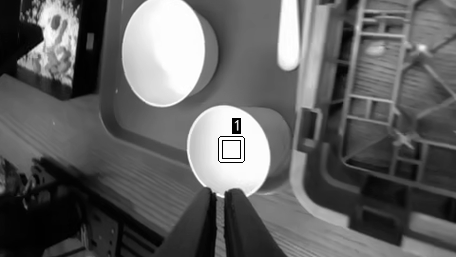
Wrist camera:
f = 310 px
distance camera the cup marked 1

26.1 cm

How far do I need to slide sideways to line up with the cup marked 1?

1.0 cm right

